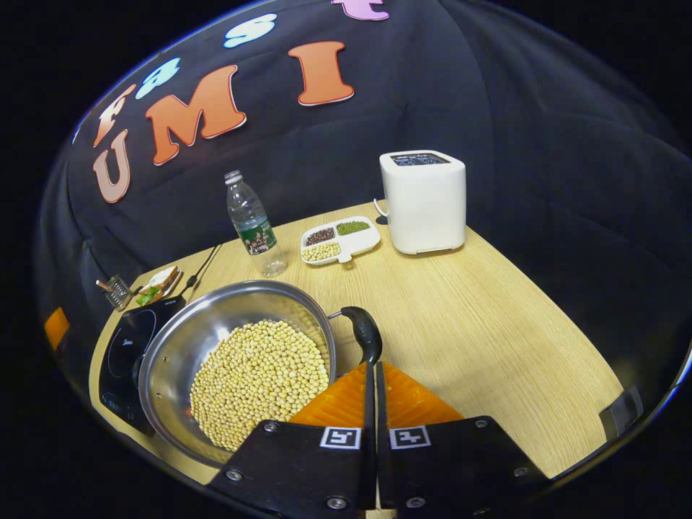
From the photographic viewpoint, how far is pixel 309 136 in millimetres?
561

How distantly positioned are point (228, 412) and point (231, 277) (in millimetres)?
324

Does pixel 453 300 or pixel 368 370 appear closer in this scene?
pixel 368 370

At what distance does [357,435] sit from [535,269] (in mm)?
770

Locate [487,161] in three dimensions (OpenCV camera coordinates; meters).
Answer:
(0.425, -0.349, 0.552)

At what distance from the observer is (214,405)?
0.601ft

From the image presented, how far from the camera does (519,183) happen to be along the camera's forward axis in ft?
1.64

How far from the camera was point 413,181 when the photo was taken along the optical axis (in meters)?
0.28

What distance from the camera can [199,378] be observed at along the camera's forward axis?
0.722 ft

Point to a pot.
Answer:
(176, 346)

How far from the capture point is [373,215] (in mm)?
530

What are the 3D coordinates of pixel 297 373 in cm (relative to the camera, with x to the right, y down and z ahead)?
(-5.6, 13.8, 21.7)

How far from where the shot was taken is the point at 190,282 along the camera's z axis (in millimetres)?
424

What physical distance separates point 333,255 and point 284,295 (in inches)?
5.58

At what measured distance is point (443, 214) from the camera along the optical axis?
0.981 feet

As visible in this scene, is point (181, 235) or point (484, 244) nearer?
point (484, 244)

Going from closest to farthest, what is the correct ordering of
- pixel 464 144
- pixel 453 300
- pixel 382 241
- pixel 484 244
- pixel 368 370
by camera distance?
pixel 368 370, pixel 453 300, pixel 484 244, pixel 382 241, pixel 464 144

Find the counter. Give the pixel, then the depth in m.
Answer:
(485, 317), 0.225 m

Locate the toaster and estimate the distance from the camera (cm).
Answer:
(424,202), 29.5 cm

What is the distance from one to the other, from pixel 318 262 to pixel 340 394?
30.0 centimetres
